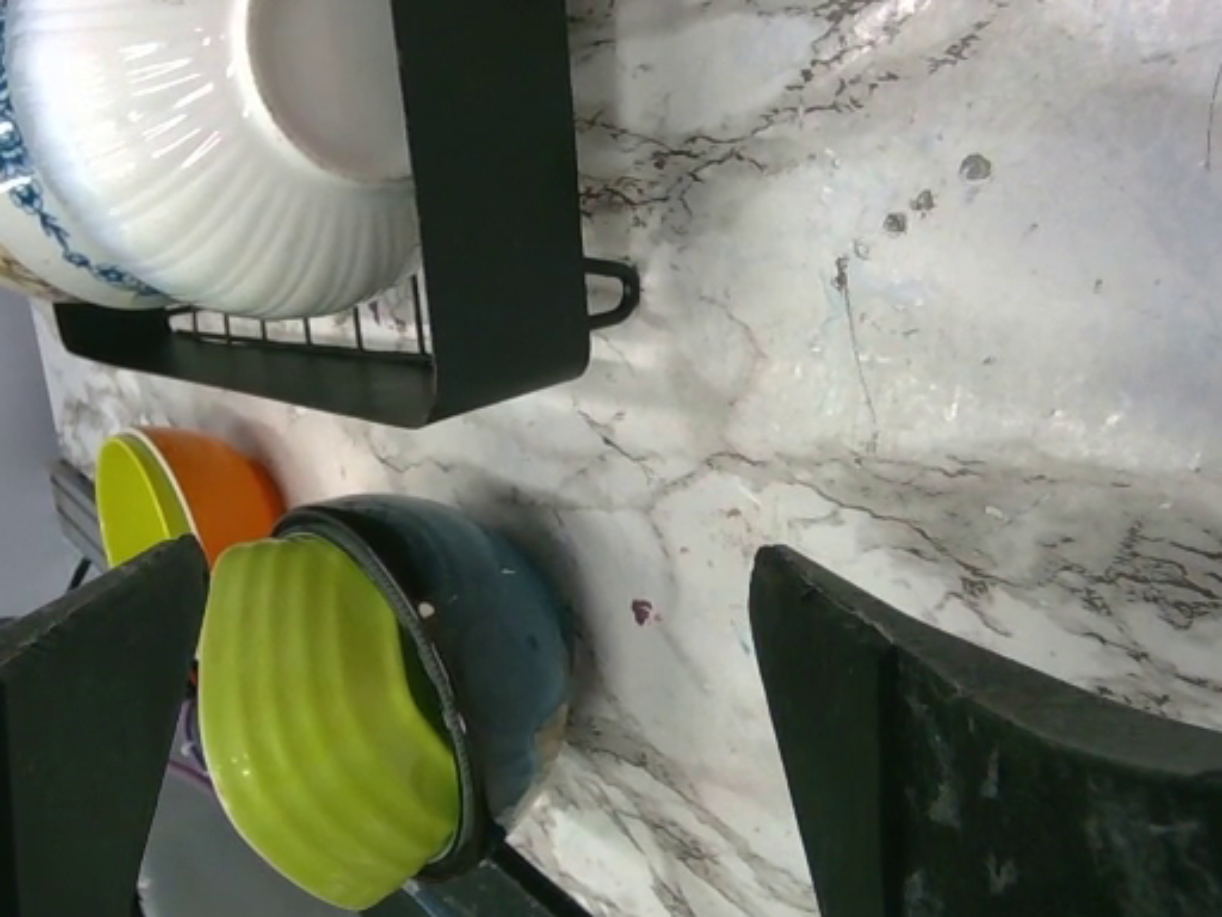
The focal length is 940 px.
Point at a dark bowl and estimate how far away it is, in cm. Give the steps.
Position in the image: (483, 617)
Edge pixels: (388, 498), (522, 809)
Apparent size = sqrt((522 - 388)^2 + (809 - 498)^2) = 339 px
Physical size: about 9.9 cm
Depth = focal length * physical size / apparent size = 940 * 9.9 / 339 = 27.5 cm
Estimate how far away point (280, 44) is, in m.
0.184
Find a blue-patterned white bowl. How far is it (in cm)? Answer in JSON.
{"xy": [5, 187], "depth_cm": 27.0}
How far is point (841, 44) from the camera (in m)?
0.191
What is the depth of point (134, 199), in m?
0.201
